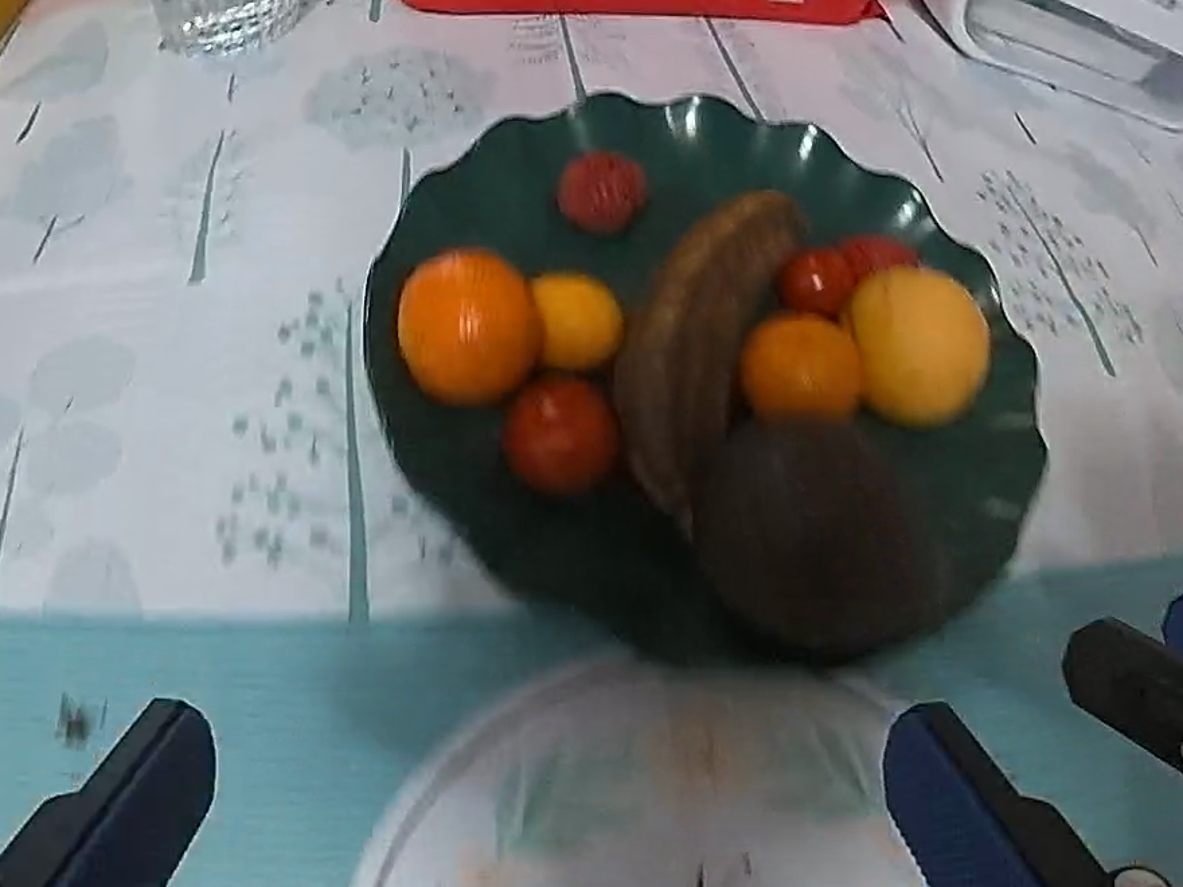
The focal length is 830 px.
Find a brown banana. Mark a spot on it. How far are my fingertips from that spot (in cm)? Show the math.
Where the fingertips would meet: at (538, 694), depth ≈ 13.1 cm
Brown banana: at (675, 372), depth ≈ 23.6 cm
Forward = object depth - fingertip depth = 23.6 - 13.1 = 10.5 cm
Right of the fingertips ≈ 4.0 cm
Down from the fingertips ≈ -6.5 cm
Straight-line distance = √(forward² + right² + down²) = √(10.5² + 4.0² + (-6.5)²) = 13.0 cm
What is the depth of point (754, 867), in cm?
21.0
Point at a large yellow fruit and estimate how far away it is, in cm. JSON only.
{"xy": [921, 329], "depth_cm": 24.4}
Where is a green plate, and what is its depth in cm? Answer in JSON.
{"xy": [600, 554], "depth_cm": 23.9}
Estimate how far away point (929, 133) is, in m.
0.38
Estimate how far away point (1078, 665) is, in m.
0.13
